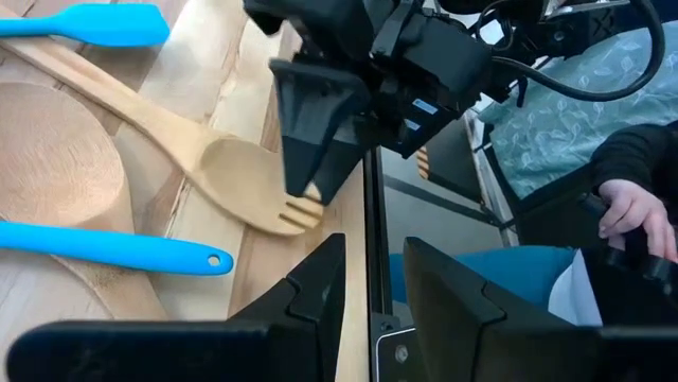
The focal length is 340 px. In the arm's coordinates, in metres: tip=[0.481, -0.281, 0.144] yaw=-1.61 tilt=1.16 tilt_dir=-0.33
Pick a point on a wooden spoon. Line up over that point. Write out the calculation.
Wooden spoon: at (53, 159)
Spot straight below the gripper: (239, 351)
Error right in the image: about -0.121 m
Error up in the image: about 0.074 m
Image right, in the arm's axes = (cos(yaw), sin(yaw)) = (cos(-1.61), sin(-1.61)) = (-0.039, -0.999)
Image up, in the arm's axes = (-sin(yaw), cos(yaw)) = (0.999, -0.039)
Move = error right * image right + error up * image up = -0.121 * (-0.039, -0.999) + 0.074 * (0.999, -0.039) = (0.079, 0.118) m
Target = tip + move = (0.481, -0.281) + (0.079, 0.118) = (0.560, -0.163) m
Length of the move = sqrt(0.079^2 + 0.118^2) = 0.142 m
Already lined up (within 0.02 m)? 0.142 >= 0.02, so no
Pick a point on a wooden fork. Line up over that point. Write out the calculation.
Wooden fork: at (217, 169)
Spot straight below the gripper: (239, 351)
Error right in the image: about -0.041 m
Error up in the image: about 0.108 m
Image right, in the arm's axes = (cos(yaw), sin(yaw)) = (cos(-1.61), sin(-1.61)) = (-0.039, -0.999)
Image up, in the arm's axes = (-sin(yaw), cos(yaw)) = (0.999, -0.039)
Move = error right * image right + error up * image up = -0.041 * (-0.039, -0.999) + 0.108 * (0.999, -0.039) = (0.109, 0.037) m
Target = tip + move = (0.481, -0.281) + (0.109, 0.037) = (0.590, -0.244) m
Length of the move = sqrt(0.109^2 + 0.037^2) = 0.115 m
Already lined up (within 0.02 m)? 0.115 >= 0.02, so no
